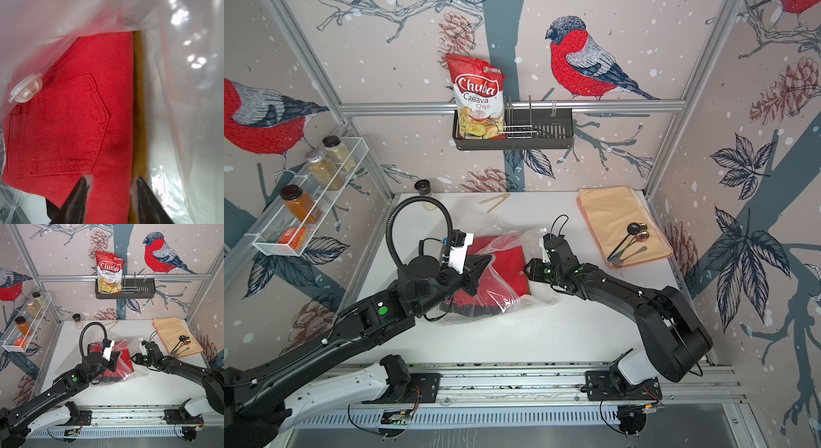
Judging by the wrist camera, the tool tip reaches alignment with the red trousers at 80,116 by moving up.
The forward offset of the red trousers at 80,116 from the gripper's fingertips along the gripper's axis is 7.3 cm.
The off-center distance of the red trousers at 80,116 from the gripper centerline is 3.6 cm left.
